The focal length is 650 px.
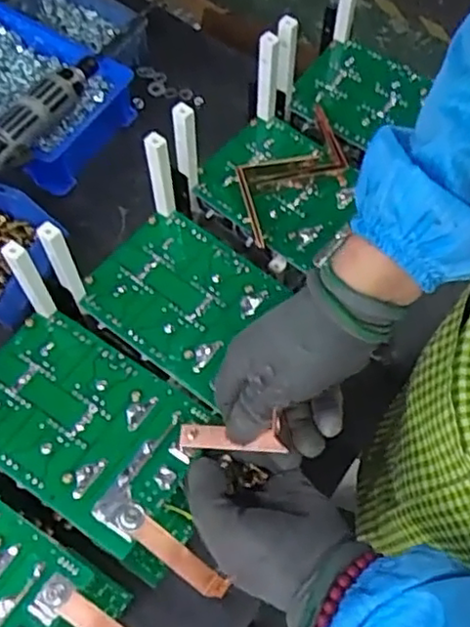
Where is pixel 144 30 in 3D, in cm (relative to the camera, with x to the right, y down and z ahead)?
(-10.1, -31.7, 74.8)

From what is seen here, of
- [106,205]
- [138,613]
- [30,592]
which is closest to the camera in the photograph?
[30,592]

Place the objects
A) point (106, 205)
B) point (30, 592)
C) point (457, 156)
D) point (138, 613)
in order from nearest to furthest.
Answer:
1. point (457, 156)
2. point (30, 592)
3. point (138, 613)
4. point (106, 205)

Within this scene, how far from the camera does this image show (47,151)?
2.219 ft

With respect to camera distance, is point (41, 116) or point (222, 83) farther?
point (222, 83)

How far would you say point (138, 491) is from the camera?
1.438 ft

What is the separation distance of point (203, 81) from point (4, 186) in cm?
29.5

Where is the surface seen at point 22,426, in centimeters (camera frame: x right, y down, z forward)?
(-14.5, 7.8, 45.7)

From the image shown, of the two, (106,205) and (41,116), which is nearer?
(41,116)

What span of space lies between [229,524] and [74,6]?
653mm

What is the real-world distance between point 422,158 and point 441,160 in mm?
11

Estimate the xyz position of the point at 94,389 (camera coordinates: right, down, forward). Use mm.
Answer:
(-99, 54, 471)

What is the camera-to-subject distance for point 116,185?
0.712 m

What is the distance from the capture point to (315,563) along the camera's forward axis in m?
0.383

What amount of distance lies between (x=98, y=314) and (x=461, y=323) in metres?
0.267

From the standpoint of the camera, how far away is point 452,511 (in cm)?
44.0

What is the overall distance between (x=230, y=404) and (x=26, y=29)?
0.528m

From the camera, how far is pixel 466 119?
34.2cm

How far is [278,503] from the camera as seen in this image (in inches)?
16.81

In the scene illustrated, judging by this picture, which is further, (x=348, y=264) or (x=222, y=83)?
(x=222, y=83)

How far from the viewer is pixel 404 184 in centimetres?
34.5

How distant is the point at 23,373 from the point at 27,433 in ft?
0.146

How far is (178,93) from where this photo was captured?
768 millimetres
